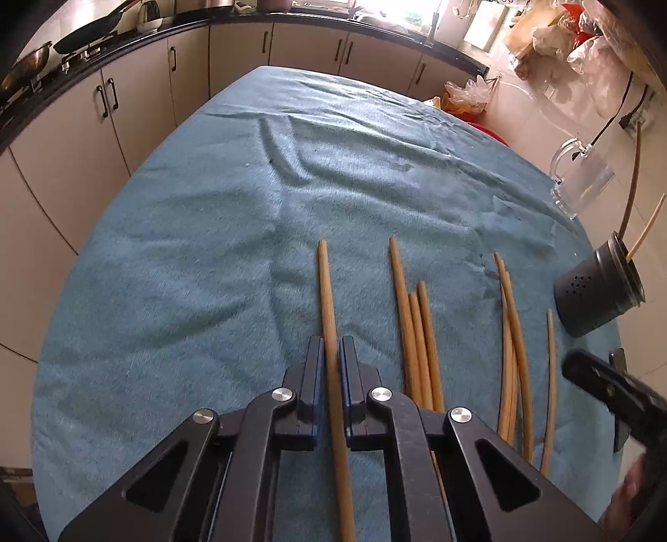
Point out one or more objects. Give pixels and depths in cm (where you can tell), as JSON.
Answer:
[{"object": "clear glass pitcher", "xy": [579, 183]}, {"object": "dark holder cup", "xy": [596, 292]}, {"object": "blue cloth", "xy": [200, 233], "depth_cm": 14.4}]

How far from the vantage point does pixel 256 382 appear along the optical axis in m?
0.11

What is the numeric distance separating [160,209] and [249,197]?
0.216 ft

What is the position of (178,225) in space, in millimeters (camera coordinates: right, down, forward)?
(-100, -34, 143)

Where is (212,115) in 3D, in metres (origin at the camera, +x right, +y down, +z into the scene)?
(-0.128, -0.175, 0.213)

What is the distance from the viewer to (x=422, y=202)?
0.673ft

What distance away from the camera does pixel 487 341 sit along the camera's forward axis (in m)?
0.15

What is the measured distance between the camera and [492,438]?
51 mm

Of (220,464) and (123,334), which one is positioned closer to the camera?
(220,464)

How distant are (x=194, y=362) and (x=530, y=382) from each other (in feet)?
0.76

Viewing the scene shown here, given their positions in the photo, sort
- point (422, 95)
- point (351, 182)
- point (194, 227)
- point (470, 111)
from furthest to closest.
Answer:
1. point (422, 95)
2. point (470, 111)
3. point (351, 182)
4. point (194, 227)

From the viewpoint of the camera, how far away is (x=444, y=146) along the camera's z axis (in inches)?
10.98

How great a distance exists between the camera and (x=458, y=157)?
0.903 ft

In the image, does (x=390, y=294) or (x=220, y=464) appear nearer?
(x=220, y=464)

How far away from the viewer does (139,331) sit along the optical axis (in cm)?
10.7

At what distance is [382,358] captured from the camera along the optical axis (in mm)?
133

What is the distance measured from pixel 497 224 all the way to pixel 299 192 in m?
0.20

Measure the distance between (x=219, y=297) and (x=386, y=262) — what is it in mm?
104
